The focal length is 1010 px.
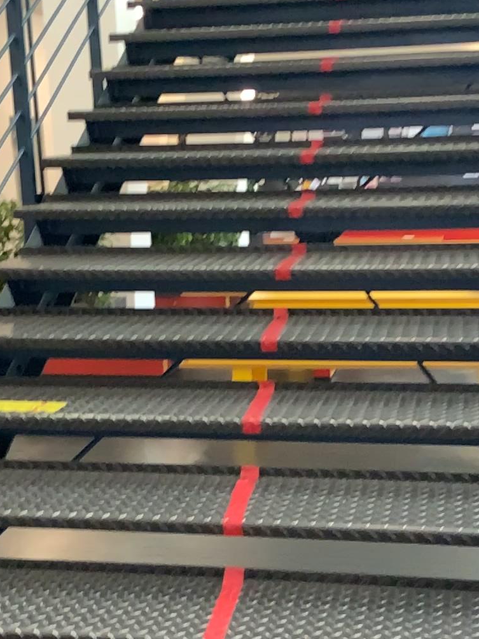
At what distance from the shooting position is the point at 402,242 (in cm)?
320

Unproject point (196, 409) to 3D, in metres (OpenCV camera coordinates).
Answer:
(-0.12, 0.26, 2.89)

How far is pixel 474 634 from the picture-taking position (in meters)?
2.17

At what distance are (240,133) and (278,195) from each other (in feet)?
1.84

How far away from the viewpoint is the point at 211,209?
11.5ft

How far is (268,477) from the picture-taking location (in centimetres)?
262

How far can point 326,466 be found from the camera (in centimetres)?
260

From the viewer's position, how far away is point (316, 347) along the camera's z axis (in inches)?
117

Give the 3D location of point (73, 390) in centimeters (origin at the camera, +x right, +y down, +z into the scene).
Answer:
(-50, 22, 307)

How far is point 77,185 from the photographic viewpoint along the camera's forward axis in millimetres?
3839

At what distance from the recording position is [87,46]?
173 inches

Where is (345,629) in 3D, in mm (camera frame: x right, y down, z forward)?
(235, 689, 2213)

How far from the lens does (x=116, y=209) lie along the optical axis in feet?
11.8
